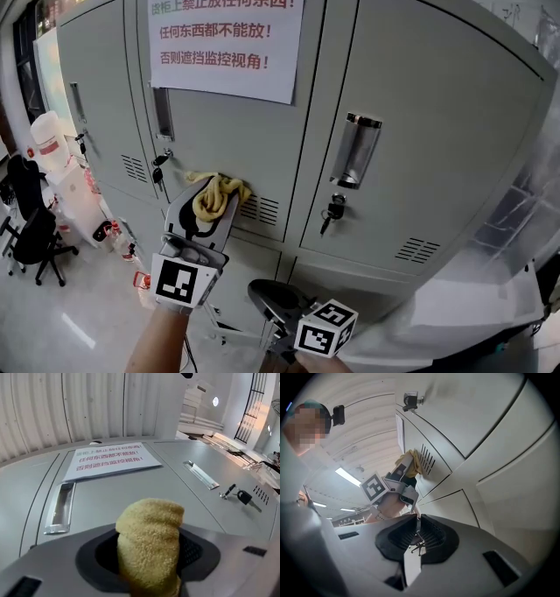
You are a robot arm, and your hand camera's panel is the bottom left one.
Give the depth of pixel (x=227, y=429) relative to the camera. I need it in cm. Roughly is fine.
I'd say 325 centimetres.
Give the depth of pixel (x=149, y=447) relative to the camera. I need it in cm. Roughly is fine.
I'd say 30 centimetres.
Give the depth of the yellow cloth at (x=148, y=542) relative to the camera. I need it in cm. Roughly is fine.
I'd say 7 centimetres.
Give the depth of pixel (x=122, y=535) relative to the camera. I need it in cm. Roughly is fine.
I'd say 8 centimetres.
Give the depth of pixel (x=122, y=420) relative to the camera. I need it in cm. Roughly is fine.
I'd say 109 centimetres.
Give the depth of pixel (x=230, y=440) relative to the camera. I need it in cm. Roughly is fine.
I'd say 314 centimetres.
